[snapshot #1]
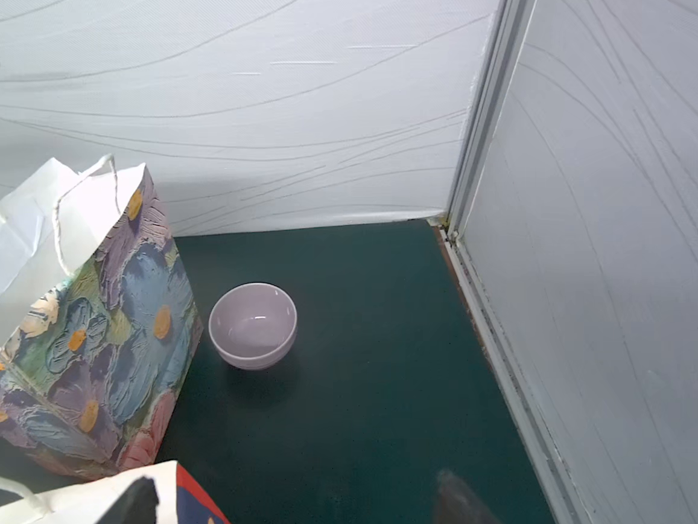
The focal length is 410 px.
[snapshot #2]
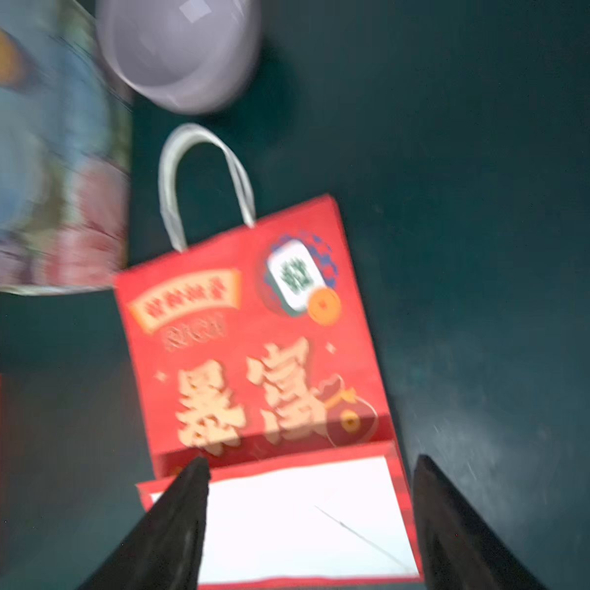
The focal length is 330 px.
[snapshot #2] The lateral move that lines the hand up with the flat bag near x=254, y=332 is 4.2 centimetres to the left.
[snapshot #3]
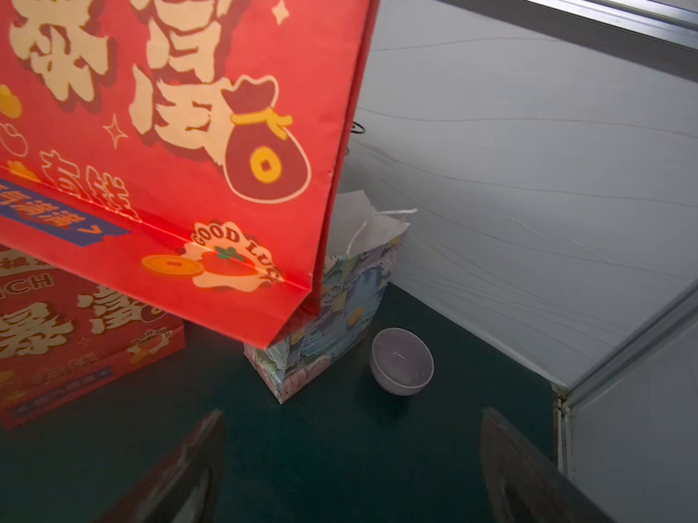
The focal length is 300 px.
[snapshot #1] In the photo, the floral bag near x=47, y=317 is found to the left of the gripper.
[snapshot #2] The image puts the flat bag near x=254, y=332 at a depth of 26.6 centimetres.
